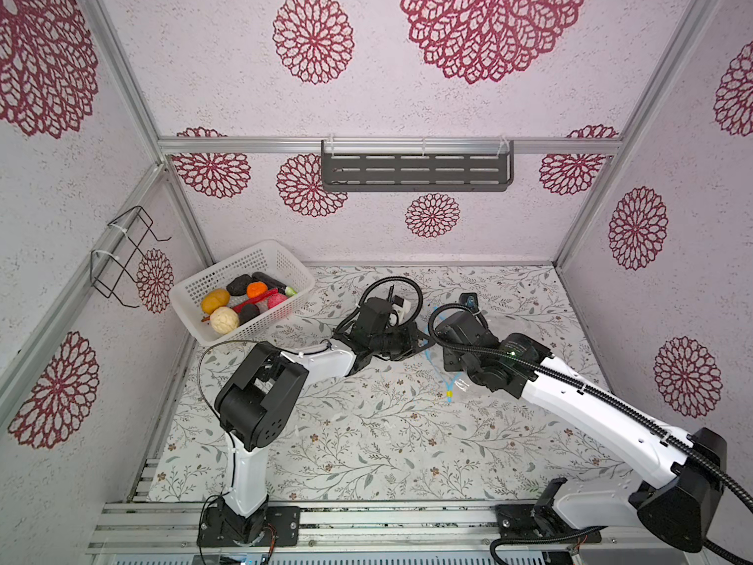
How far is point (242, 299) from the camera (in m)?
1.131
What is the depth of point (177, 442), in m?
0.865
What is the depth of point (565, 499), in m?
0.623
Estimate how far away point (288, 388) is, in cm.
51.3
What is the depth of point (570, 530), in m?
0.628
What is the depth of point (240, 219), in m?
1.137
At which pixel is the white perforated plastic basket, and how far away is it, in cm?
(186, 293), 106.0 cm
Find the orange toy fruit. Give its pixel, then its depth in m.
(257, 289), 1.105 m
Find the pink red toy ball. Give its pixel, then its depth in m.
(275, 300), 1.054 m
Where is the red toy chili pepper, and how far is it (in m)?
(255, 299), 1.078 m
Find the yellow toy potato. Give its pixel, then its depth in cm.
(216, 297), 107.4 cm
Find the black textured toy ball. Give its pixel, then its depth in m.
(237, 287), 1.106 m
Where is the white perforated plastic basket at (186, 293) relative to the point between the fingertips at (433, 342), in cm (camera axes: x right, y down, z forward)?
-68.1, -11.9, 16.7
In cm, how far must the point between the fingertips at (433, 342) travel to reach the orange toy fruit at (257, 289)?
55.1
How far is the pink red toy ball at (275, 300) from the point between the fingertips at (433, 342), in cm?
46.4
